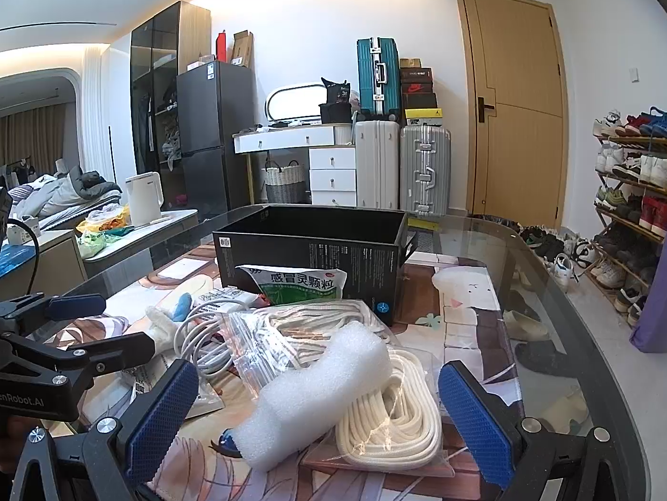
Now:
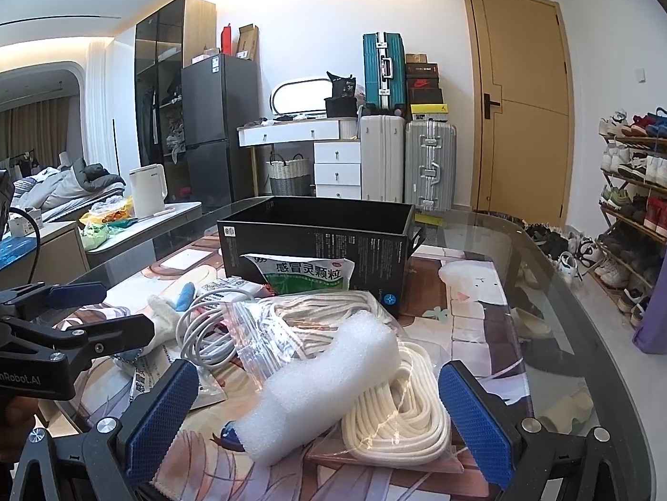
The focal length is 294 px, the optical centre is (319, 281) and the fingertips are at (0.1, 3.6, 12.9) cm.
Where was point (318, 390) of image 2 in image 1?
[312, 398]
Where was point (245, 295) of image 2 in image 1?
[240, 305]
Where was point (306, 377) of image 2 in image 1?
[299, 386]
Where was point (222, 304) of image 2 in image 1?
[218, 314]
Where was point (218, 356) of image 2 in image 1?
[215, 365]
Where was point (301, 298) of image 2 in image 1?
[295, 308]
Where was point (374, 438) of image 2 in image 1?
[366, 443]
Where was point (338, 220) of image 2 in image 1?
[331, 230]
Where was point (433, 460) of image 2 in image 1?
[424, 464]
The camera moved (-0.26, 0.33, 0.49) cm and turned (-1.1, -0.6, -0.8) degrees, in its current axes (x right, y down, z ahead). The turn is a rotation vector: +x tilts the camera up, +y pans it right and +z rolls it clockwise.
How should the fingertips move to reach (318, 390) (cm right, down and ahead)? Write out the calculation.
Match in image 1: (312, 398)
Lens distortion: small
Corrected for the turn = (312, 398) rotated by (1.1, 0.6, 0.8) degrees = (314, 391)
Shift in x = 314 - 318 = -4 px, too small to triangulate
Estimated depth ≈ 12.6 cm
Right of the camera ≈ 0.0 cm
Down from the camera ≈ 4.9 cm
From the fingertips = (right, down, depth) - fingertips = (0.0, 4.9, 12.6) - (0.1, 3.6, 12.9) = (-0.1, 1.3, -0.3) cm
Between the fingers? maybe
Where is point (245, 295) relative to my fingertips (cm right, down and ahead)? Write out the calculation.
Match in image 1: (240, 305)
Lens distortion: small
Corrected for the turn = (240, 305) rotated by (1.1, 0.6, 0.8) degrees = (243, 298)
Shift in y = 298 - 295 = 3 px, too small to triangulate
Estimated depth ≈ 23.4 cm
Right of the camera = (x - centre x) · depth / focal length = (245 - 319) · 23.4 / 294 = -5.9 cm
Down from the camera = (y - centre y) · depth / focal length = (295 - 281) · 23.4 / 294 = 1.1 cm
From the fingertips = (right, down, depth) - fingertips = (-5.9, 1.1, 23.4) - (0.1, 3.6, 12.9) = (-6.0, -2.5, 10.5) cm
Between the fingers? no
